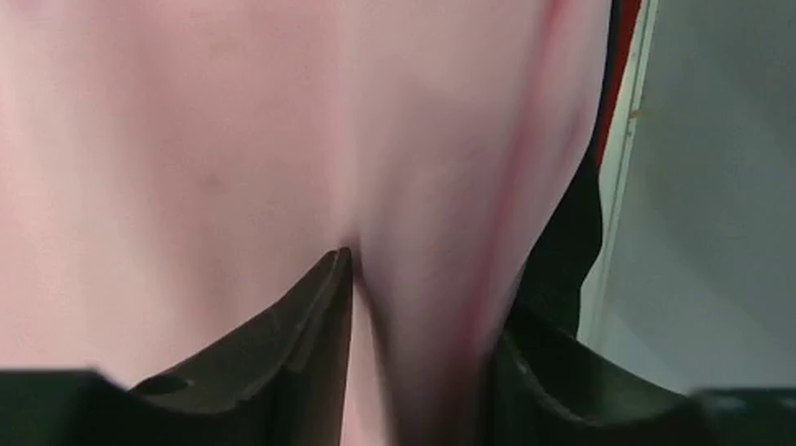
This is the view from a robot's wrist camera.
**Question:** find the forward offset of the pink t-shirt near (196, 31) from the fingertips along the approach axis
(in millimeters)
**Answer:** 42 millimetres

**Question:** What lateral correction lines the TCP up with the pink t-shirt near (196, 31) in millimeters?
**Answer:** 48 millimetres to the left

